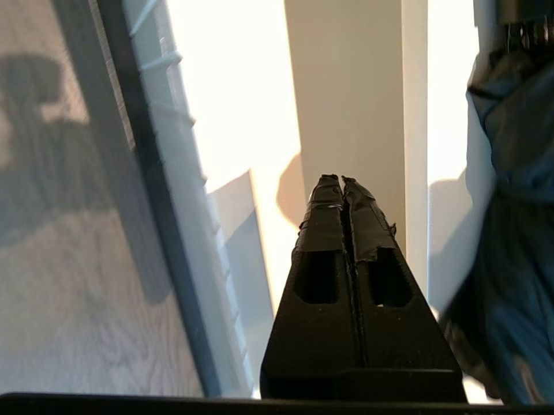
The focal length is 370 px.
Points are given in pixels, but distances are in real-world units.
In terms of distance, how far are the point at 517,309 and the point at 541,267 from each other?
3.1cm

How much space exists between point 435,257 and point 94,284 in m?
0.52

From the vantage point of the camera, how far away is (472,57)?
179mm

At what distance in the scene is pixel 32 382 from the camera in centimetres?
58.2

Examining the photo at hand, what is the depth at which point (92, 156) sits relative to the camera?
1.732 ft

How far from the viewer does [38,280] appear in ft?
1.79

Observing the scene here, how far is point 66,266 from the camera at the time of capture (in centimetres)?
55.4

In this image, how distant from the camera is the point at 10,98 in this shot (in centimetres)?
47.9

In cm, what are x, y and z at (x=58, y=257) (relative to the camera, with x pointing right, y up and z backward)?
(-30.8, -7.1, -54.8)

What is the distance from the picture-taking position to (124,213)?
563 mm

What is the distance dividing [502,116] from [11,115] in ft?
1.78

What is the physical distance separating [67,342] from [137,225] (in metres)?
0.21

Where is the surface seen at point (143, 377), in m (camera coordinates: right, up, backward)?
(-0.226, -0.290, -0.649)

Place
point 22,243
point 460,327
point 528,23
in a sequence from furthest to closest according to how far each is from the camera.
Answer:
point 22,243 → point 460,327 → point 528,23

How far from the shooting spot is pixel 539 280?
0.584 ft

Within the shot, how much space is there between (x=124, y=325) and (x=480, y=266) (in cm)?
55.8

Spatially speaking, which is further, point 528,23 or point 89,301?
point 89,301

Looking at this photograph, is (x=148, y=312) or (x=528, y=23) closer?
(x=528, y=23)

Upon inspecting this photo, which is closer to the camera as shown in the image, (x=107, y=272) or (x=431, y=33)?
(x=431, y=33)

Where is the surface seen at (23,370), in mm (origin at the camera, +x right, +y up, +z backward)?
(-371, -240, -572)

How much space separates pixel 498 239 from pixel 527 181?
4.1cm

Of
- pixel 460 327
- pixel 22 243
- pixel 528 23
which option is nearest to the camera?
pixel 528 23

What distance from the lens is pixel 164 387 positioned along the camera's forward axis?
666 mm
